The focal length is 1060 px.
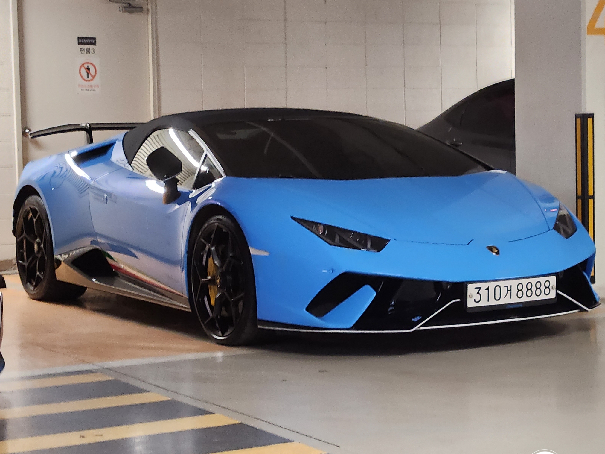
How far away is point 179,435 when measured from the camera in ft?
10.7

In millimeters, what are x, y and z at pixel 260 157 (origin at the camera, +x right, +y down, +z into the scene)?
(-201, -327, 5001)

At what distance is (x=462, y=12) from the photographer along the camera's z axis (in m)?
11.0

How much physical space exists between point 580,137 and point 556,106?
11.6 inches

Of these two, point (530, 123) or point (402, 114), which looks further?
point (402, 114)

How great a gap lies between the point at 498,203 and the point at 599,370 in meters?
1.02

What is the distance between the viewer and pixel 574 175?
20.0 ft

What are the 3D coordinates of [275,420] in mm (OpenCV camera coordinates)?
(-86, 625, 3421)

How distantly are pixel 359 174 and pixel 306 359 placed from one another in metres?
0.99

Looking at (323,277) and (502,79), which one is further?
(502,79)

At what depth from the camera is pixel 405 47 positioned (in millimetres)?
10756

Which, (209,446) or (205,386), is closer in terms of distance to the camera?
(209,446)

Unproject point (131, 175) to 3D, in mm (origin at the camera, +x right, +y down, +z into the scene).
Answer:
(-889, -269, 5502)

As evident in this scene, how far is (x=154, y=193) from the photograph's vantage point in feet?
17.0

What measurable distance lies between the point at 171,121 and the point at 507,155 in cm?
277

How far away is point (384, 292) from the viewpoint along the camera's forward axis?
14.0ft

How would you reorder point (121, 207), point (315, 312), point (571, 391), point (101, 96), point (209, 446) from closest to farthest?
point (209, 446) → point (571, 391) → point (315, 312) → point (121, 207) → point (101, 96)

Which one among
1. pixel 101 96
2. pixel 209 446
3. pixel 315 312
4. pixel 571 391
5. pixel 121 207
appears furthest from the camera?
pixel 101 96

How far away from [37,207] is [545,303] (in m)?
3.23

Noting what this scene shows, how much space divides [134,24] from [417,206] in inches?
228

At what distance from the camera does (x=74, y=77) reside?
9496 millimetres

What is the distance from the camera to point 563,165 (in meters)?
6.19

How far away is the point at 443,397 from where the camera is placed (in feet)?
12.0
